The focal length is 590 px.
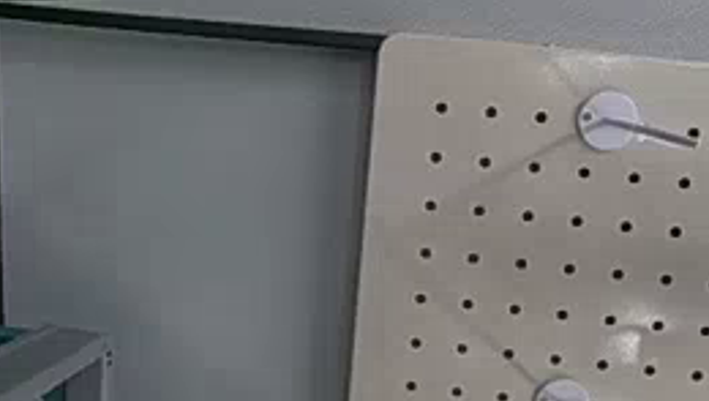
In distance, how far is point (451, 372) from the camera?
0.363 m

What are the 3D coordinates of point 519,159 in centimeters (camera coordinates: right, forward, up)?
(9.6, 33.9, 2.4)

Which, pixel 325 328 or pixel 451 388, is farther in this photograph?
pixel 325 328

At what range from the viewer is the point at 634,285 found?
33.9 centimetres

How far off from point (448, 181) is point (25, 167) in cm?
28.7

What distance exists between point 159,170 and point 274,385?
16.7cm

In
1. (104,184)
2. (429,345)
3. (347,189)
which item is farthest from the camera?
(104,184)

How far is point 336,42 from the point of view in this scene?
35.2cm

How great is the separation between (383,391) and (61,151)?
10.52 inches

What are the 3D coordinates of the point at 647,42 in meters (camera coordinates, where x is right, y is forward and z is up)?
(0.178, 0.349, 0.096)

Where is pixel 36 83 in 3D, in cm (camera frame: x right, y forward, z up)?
(-20.9, 40.9, 7.7)

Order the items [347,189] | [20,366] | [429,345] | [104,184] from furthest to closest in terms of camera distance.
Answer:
1. [104,184]
2. [347,189]
3. [429,345]
4. [20,366]

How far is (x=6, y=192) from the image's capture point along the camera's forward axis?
0.422 metres

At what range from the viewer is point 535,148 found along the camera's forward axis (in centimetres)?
33.7

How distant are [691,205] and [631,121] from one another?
6.1cm

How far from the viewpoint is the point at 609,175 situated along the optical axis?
333 millimetres

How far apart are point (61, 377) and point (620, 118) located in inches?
12.05

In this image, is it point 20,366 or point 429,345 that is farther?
point 429,345

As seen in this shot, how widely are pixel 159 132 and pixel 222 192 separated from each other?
56 mm

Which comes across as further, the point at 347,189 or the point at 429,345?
the point at 347,189

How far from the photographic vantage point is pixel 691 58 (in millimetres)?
347

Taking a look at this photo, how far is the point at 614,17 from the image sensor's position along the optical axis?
350mm

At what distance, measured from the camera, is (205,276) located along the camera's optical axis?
41.0cm
